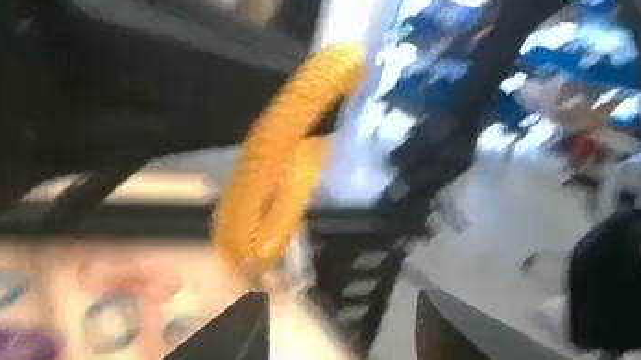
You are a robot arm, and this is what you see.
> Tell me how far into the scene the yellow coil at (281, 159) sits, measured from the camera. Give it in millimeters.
about 130 millimetres
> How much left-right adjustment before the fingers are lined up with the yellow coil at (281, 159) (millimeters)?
13 millimetres left
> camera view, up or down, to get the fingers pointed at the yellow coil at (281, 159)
up
